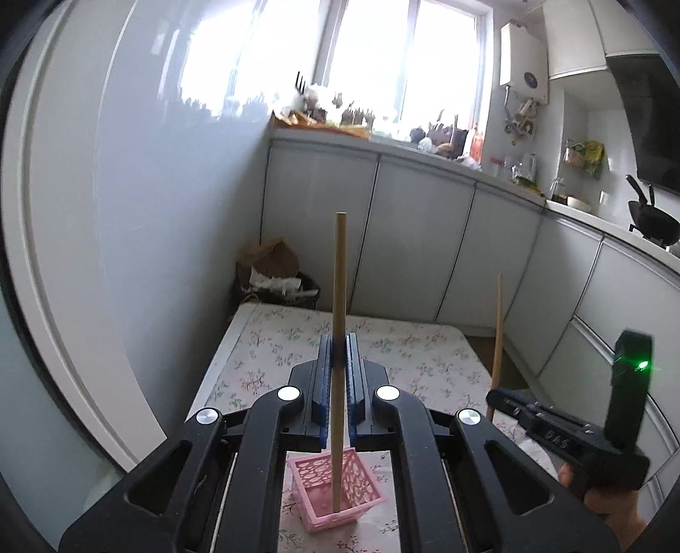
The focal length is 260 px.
**Do you see a pink basket anywhere? Yes or no?**
yes

**The point at (513, 161) — depth?**
1212mm

**Tell me which of the point at (375, 248) and the point at (466, 150) sits nearer to the lens.**
the point at (375, 248)

